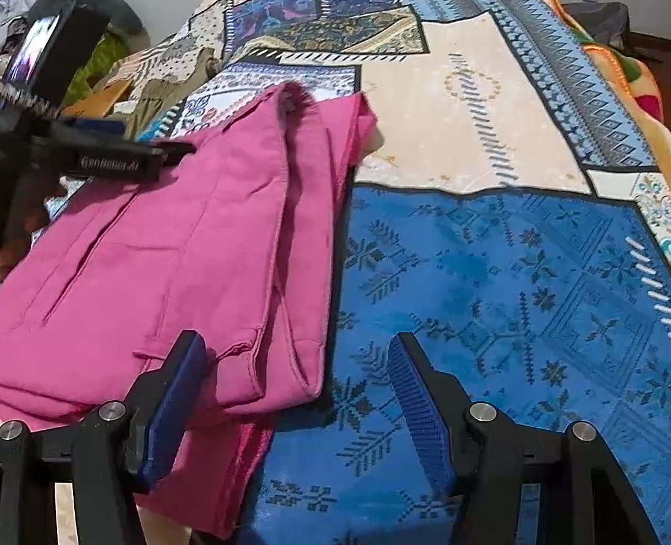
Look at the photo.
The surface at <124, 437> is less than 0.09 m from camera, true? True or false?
true
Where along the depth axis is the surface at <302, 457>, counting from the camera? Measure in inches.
4.6 in
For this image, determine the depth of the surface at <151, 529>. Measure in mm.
90 mm
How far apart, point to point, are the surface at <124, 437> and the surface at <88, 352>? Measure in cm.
6.7 cm
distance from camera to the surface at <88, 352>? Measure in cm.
10.8 cm
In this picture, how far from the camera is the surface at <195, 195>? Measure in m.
0.159 m
